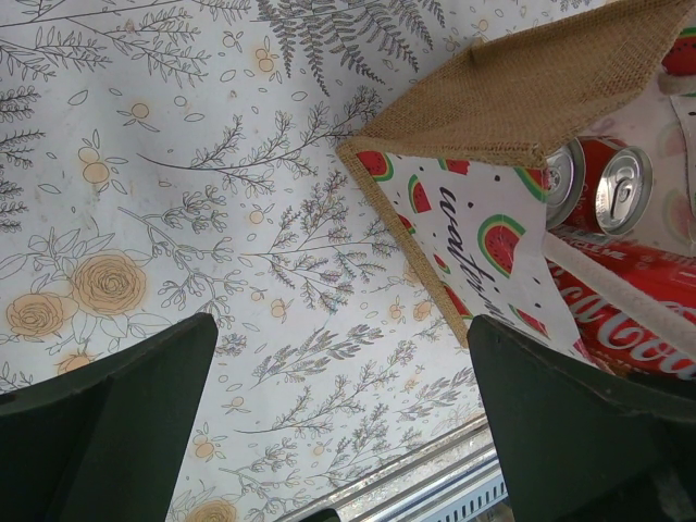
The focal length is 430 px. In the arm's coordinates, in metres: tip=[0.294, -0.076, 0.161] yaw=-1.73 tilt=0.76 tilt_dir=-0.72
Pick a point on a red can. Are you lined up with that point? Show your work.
Red can: at (617, 187)
Going straight down, the gripper lands at: (241, 244)
Error right in the picture ≈ 0.194 m
Error up in the picture ≈ 0.039 m
Picture right, in the arm's axes = (cos(yaw), sin(yaw)) = (cos(-1.73), sin(-1.73)) = (-0.159, -0.987)
Picture up, in the arm's axes = (-sin(yaw), cos(yaw)) = (0.987, -0.159)
Move = error right × picture right + error up × picture up = 0.194 × (-0.159, -0.987) + 0.039 × (0.987, -0.159) = (0.008, -0.198) m
Goal = tip + move = (0.294, -0.076) + (0.008, -0.198) = (0.302, -0.274) m
Distance to move = √(0.008² + (-0.198)²) = 0.198 m
Lined up (within 0.02 m)? 0.198 ≥ 0.02, so no
